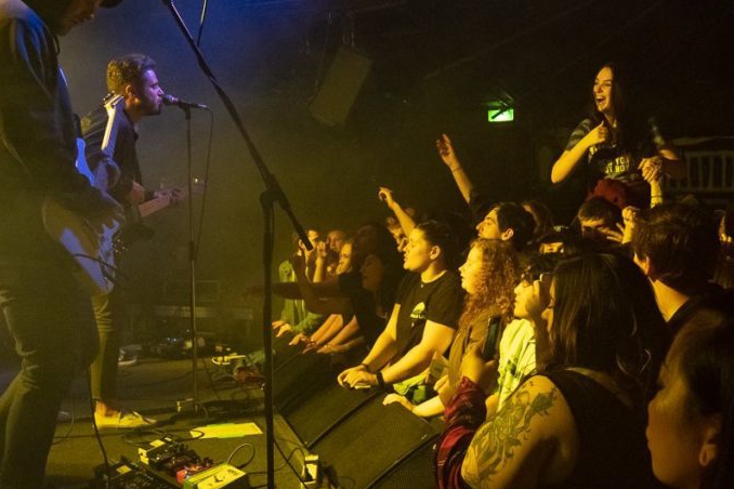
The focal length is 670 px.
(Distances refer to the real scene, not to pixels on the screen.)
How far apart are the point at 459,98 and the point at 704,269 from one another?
567cm

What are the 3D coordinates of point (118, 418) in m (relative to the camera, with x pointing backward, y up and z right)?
(-3.96, -1.03, -1.47)

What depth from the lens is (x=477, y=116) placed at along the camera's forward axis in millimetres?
7732

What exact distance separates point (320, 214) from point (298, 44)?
215 centimetres

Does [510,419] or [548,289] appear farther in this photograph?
[548,289]

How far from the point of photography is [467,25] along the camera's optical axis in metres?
7.24

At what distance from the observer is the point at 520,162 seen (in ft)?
24.8

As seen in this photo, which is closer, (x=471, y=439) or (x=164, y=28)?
(x=471, y=439)

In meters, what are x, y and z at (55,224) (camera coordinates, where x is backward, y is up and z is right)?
(-2.39, 0.07, -1.12)

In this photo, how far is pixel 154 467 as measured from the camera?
3.06 metres

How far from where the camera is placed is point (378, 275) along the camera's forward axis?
5.67 meters

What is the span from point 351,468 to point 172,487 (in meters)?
0.79

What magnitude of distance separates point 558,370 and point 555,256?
2.61 ft

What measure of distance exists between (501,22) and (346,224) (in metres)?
3.08

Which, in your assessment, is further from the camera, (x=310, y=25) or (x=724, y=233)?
(x=310, y=25)

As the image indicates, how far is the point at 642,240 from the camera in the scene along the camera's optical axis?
245 cm

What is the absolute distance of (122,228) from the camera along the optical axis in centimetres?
389

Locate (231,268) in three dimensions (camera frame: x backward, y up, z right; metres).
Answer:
(-8.78, -0.32, -1.78)

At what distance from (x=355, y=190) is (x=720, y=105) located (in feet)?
13.5

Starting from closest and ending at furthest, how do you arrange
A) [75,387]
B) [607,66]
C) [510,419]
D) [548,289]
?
[510,419] < [548,289] < [607,66] < [75,387]

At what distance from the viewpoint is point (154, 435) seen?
386 centimetres

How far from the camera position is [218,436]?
154 inches

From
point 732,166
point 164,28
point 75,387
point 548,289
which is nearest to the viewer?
point 548,289
